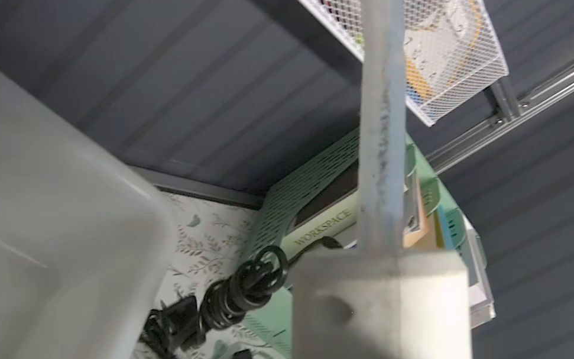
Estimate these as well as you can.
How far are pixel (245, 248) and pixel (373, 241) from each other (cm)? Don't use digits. Fifty-seven centimetres.
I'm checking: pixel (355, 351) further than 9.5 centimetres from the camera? No.
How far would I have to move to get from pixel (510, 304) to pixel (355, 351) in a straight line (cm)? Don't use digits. Seventy-seven centimetres.
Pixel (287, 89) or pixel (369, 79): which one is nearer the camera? Pixel (369, 79).
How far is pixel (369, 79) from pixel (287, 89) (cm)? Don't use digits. Forty-seven centimetres.
